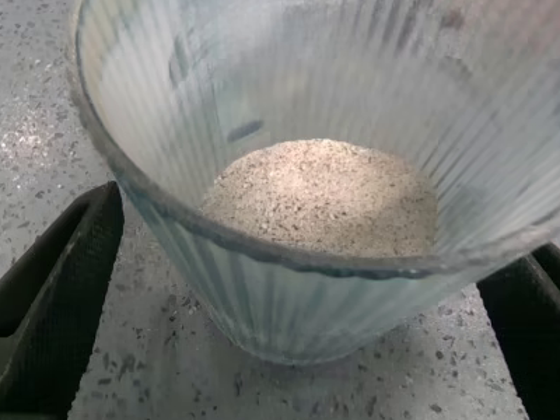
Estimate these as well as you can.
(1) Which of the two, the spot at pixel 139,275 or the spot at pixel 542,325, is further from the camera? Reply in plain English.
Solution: The spot at pixel 139,275 is the farther one.
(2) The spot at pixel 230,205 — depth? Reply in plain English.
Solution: Roughly 160 millimetres from the viewpoint.
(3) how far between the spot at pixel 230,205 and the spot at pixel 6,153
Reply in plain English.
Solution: Estimated: 102 millimetres.
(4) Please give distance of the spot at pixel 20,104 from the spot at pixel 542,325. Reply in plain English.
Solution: Close to 209 millimetres.
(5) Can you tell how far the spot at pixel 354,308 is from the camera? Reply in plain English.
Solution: Close to 63 millimetres.
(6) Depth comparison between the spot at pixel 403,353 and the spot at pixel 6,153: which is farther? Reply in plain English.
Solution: The farther one is the spot at pixel 6,153.
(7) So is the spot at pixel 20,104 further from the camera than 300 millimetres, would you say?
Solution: No
